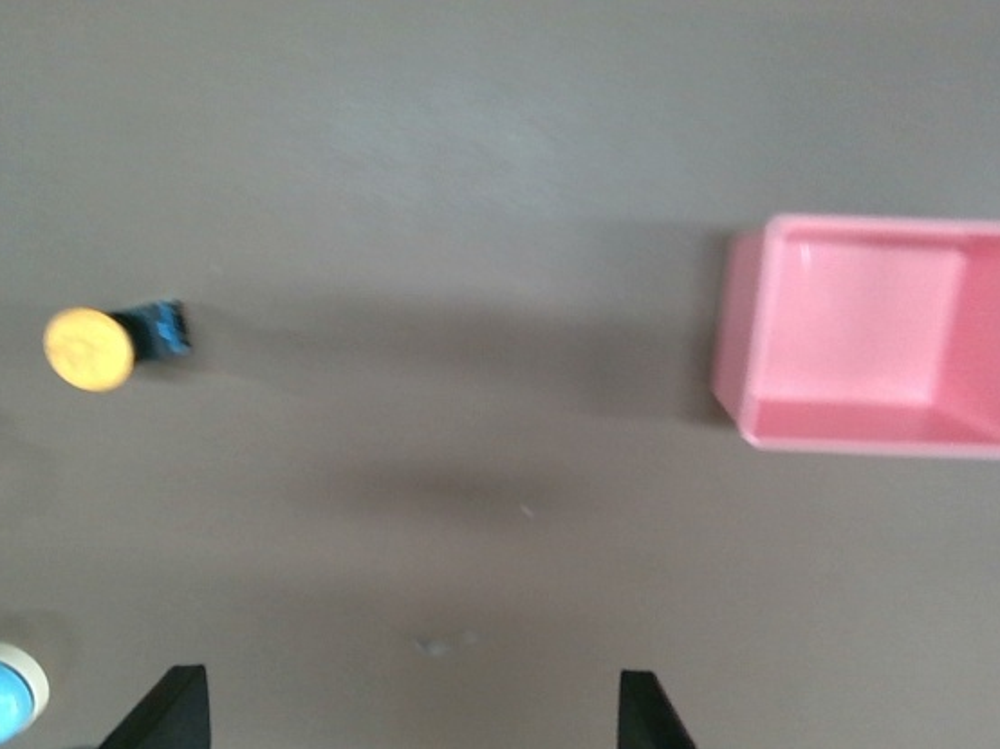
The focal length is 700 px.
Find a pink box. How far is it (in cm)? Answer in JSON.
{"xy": [881, 336], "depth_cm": 40.0}
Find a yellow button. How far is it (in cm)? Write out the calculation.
Position in the image: (87, 342)
Edges: (55, 316), (121, 382)
Apparent size = √((121 - 55)² + (382 - 316)²) = 93 px
True size ≈ 4.2 cm
Distance = focal length × true size / apparent size = 700 × 4.2 / 93 = 31.6 cm
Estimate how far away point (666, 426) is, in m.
0.416
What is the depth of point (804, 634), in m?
0.451
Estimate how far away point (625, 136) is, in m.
0.374
